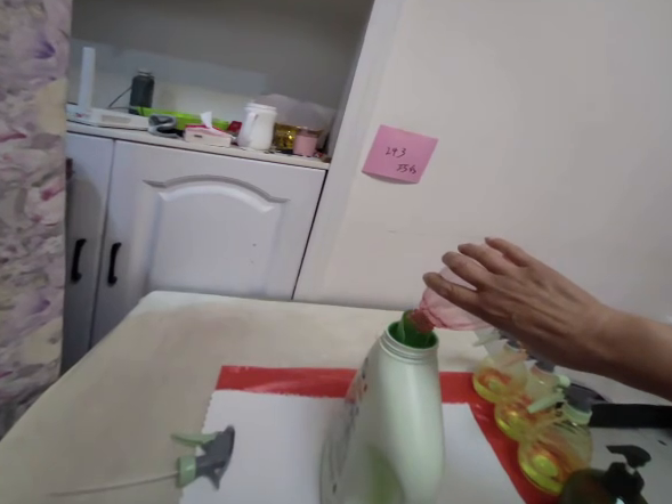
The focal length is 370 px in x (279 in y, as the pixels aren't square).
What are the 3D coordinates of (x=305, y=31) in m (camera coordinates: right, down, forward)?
(-0.096, -0.887, 0.978)

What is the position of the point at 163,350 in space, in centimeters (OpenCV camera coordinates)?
(-28.0, 20.4, 69.6)

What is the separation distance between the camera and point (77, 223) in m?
0.80

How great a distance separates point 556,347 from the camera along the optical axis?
0.27 metres

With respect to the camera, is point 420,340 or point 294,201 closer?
point 420,340

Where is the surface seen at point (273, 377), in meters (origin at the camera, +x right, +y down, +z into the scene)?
(-0.095, 0.253, 0.674)

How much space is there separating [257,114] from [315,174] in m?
0.21

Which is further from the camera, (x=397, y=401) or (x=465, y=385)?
(x=465, y=385)

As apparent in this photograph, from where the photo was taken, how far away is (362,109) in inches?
26.77

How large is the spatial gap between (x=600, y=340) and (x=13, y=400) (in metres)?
0.72

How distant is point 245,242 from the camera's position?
2.798 feet

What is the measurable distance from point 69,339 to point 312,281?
59.0 centimetres

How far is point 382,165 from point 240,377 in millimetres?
563

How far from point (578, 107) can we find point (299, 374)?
0.88 m

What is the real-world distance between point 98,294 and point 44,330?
386 mm

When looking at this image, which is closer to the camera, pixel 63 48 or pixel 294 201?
pixel 63 48

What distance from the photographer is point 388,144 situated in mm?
736

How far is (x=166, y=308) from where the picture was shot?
81.5cm

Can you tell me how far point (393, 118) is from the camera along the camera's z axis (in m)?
0.70

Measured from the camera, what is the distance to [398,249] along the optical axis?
89.4 centimetres

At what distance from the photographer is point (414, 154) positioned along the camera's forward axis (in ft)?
2.47
